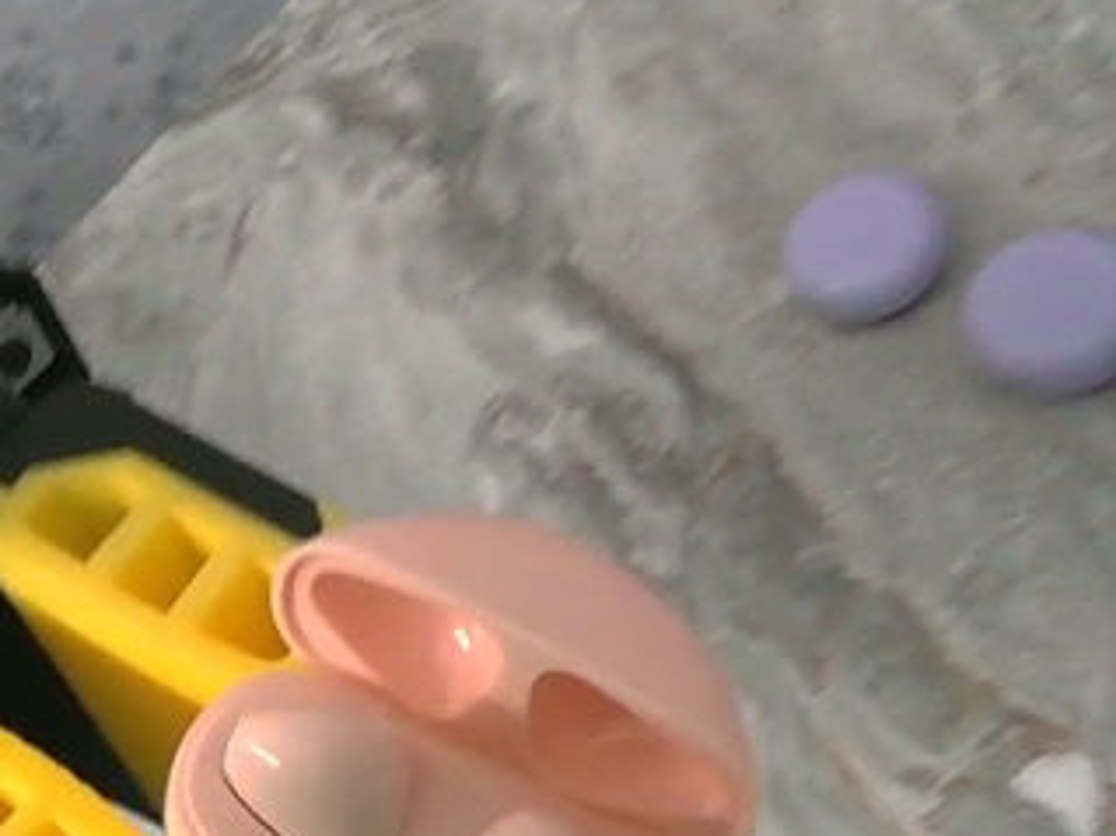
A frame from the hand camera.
If I poke the pale pink earbud @ x=320, y=778 on its left side, will it slide toward the centre of the photo?
(A) yes (B) no
Answer: A
Is this statement true or false: the pale pink earbud @ x=320, y=778 is not to the left of the lid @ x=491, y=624?
(A) true (B) false
Answer: B
